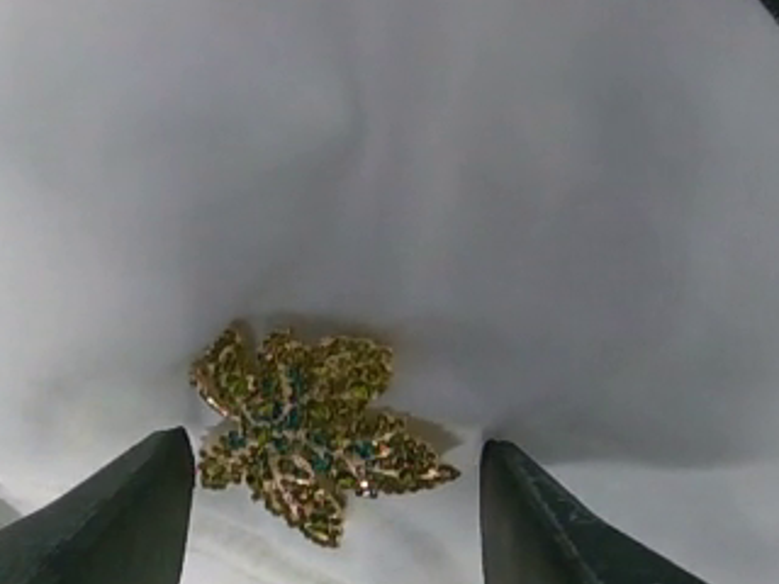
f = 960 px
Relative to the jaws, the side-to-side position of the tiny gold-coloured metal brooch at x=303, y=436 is 0.5 cm left.
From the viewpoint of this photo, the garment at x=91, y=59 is 12.2 cm away.
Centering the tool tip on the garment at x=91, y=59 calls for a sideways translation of 3.0 cm left.
